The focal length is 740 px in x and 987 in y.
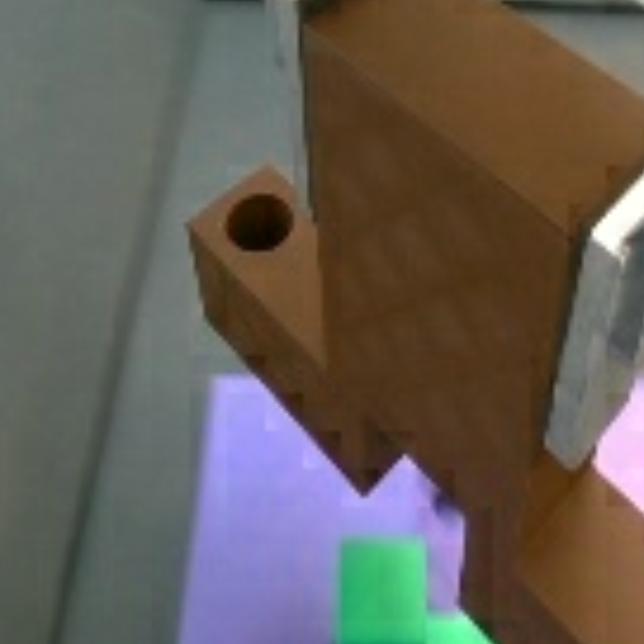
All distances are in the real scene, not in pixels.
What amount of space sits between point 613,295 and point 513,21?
54 mm

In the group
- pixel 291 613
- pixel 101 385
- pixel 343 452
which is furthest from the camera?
pixel 101 385

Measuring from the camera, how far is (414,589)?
0.244m

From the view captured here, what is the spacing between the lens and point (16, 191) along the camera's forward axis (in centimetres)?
43.2

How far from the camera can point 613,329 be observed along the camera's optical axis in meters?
0.115

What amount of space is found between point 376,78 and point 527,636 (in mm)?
105

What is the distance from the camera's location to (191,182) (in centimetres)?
53.3

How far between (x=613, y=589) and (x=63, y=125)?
0.409m

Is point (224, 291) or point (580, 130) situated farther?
point (224, 291)

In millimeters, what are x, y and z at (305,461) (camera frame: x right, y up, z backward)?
(-7, -48, -339)

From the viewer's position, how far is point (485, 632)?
0.189m

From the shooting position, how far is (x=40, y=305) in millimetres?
418

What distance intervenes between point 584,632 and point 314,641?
0.156m

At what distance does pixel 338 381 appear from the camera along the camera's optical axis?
0.197 meters

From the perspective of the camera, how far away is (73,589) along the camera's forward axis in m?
0.373

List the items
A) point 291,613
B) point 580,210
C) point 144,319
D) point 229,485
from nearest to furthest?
point 580,210
point 291,613
point 229,485
point 144,319

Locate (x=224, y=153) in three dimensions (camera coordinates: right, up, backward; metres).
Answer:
(-0.067, 0.088, -0.548)

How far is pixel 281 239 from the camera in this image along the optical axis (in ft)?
0.822

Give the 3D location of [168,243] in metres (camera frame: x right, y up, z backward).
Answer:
(-0.098, 0.036, -0.501)

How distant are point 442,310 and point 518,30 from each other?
0.140ft

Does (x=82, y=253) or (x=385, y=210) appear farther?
(x=82, y=253)

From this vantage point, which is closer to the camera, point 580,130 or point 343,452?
point 580,130

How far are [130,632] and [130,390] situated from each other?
116mm
